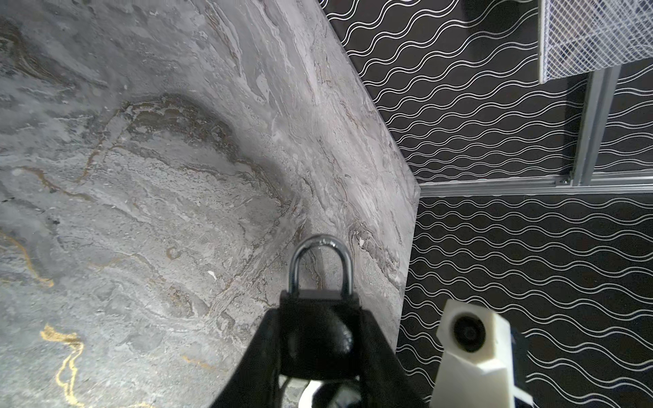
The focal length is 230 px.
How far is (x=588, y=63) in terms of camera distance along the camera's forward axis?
0.996 ft

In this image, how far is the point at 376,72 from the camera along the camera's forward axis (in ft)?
1.82

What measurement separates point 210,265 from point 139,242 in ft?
0.24

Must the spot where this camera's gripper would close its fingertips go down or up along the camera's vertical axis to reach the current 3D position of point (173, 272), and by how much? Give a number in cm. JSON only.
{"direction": "down", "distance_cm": 2.9}

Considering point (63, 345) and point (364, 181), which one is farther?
point (364, 181)

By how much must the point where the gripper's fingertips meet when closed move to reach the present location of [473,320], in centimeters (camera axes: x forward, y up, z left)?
(5.0, -2.6, -9.7)

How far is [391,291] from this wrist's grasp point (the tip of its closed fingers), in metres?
0.59

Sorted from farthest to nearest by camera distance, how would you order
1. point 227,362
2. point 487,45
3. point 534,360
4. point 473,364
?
point 534,360
point 487,45
point 227,362
point 473,364

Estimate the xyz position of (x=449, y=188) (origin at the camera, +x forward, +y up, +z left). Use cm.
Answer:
(80.0, 0.9, -44.9)

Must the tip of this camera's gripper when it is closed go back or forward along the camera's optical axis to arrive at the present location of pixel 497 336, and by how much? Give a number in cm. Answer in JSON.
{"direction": "forward", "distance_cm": 3.8}

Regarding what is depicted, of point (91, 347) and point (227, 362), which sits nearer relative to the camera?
point (91, 347)

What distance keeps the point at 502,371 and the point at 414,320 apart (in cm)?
63.8

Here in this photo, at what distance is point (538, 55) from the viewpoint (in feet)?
1.01

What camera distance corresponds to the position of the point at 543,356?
0.49 meters

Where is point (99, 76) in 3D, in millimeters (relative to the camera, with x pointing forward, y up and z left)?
(202, 94, 196)

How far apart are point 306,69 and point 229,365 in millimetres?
425

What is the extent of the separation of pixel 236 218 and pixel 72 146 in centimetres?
15.9

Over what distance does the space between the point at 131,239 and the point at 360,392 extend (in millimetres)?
238

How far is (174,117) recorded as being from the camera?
24.5 centimetres

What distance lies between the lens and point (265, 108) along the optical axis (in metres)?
0.33

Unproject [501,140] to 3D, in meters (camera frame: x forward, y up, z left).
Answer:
(0.595, 0.122, -0.470)

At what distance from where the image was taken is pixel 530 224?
0.62 meters

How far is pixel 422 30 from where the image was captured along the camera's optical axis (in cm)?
45.3

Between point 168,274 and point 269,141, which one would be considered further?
point 269,141

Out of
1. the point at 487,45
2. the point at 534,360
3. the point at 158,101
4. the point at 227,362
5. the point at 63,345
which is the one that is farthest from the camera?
the point at 534,360

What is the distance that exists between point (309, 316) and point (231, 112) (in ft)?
0.90

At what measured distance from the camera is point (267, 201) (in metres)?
0.33
